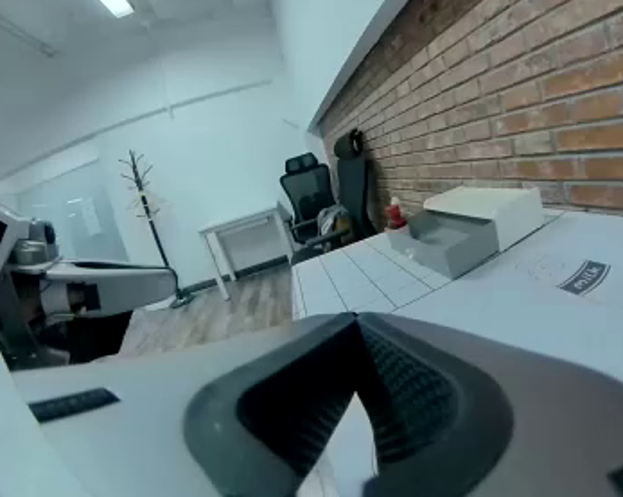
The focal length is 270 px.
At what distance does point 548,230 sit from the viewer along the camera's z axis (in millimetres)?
413

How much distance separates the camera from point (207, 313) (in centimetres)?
288.2

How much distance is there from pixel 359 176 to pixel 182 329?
7.552 feet

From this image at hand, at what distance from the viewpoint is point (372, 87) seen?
3.820 feet

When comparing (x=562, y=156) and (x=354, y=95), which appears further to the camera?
(x=354, y=95)

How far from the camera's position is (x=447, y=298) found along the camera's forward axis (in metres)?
0.379

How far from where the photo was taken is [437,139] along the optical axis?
0.832m

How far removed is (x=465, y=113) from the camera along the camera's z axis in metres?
0.642

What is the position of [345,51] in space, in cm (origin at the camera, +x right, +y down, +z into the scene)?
(12.9, -85.3, 97.2)

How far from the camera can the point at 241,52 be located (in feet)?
8.721

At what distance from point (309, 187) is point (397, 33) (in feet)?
6.644

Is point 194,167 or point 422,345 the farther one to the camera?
point 194,167

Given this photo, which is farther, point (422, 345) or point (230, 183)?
point (230, 183)

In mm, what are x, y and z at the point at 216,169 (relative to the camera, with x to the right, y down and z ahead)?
(-1140, -891, 3065)

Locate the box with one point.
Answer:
(465, 228)

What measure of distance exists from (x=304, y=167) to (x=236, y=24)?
79.37 inches

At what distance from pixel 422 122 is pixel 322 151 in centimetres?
224.5

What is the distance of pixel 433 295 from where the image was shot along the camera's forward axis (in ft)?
1.324
